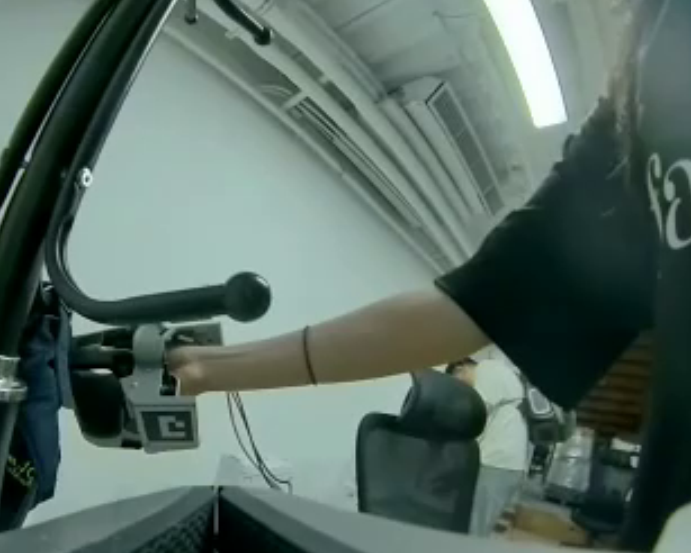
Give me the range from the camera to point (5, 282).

The camera is separated from point (5, 282) by 11.5 cm.

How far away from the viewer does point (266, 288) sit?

The z-distance from the camera to point (266, 288) is 14.3 cm.

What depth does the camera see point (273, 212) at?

The distance from the camera to point (273, 212) is 188.4 cm.

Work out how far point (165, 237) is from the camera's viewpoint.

Relative to the camera, point (165, 237) sits at a depth of 133.8 cm.

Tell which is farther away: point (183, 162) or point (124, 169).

For point (183, 162) versus point (124, 169), the deeper object is point (183, 162).

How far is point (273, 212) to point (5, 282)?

From point (273, 212) to point (5, 282) it is 181.8 cm.

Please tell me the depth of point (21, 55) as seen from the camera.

The distance between the camera and point (21, 55) comes out to 82.7 cm.

